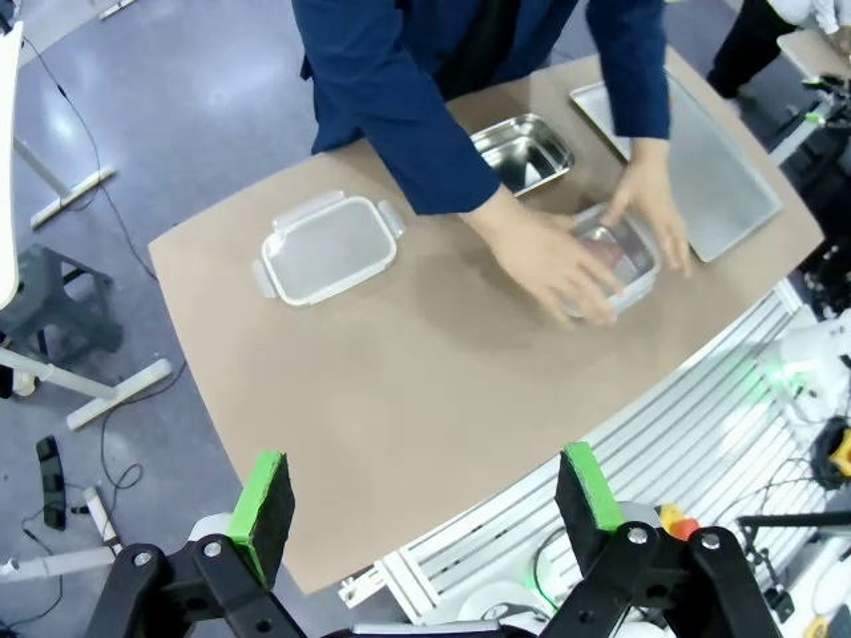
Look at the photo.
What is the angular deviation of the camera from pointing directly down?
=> 18°
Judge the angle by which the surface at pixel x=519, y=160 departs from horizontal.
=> 4°
